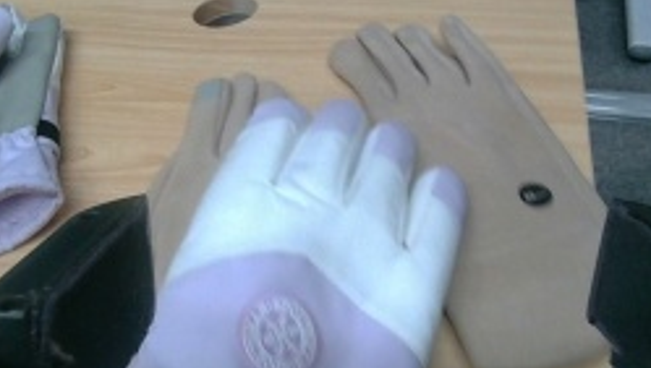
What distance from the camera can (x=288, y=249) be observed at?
207 millimetres

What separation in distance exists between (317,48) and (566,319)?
0.242m

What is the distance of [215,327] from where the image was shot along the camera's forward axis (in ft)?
0.603

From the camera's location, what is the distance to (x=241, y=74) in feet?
1.127

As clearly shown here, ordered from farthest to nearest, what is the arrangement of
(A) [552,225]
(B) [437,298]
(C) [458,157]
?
1. (C) [458,157]
2. (A) [552,225]
3. (B) [437,298]

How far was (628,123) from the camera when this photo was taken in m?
1.187

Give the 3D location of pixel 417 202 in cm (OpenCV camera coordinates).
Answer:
(3.9, 0.8, 24.3)

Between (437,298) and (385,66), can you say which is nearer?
(437,298)

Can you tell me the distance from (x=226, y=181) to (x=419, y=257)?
3.35 inches

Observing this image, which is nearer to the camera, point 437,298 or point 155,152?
point 437,298

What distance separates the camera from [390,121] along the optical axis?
0.927ft

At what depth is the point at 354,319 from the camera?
0.202m

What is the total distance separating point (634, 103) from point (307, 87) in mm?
1109

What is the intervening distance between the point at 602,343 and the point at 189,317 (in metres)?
0.147

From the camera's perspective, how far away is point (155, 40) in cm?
41.2

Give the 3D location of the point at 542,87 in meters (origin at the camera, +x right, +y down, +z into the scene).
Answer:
(0.126, -0.056, 0.333)

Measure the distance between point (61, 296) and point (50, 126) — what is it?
0.945ft

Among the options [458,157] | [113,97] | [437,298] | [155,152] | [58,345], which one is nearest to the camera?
[58,345]

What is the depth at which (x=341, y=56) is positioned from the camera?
1.175 feet

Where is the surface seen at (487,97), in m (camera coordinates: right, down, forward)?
(0.084, -0.045, 0.297)

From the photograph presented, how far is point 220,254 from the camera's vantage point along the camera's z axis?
0.206 m

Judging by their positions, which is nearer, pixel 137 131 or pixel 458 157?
pixel 458 157

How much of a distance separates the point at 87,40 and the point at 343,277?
315 millimetres
